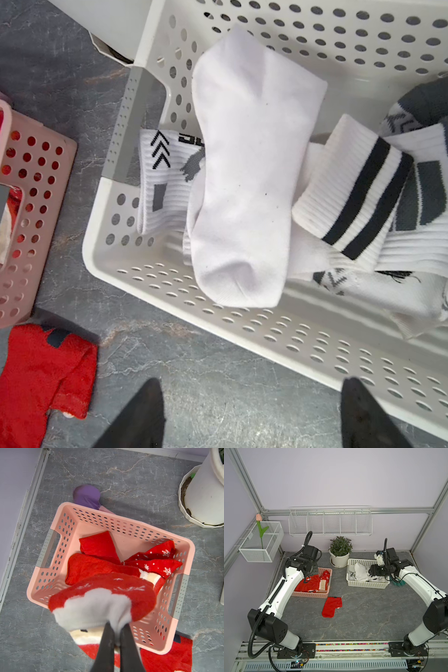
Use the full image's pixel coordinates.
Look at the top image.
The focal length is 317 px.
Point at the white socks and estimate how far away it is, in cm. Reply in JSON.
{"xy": [251, 163], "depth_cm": 21.0}
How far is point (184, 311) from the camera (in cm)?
20.3
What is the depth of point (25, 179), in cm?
29.5
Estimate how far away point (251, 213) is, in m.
0.203
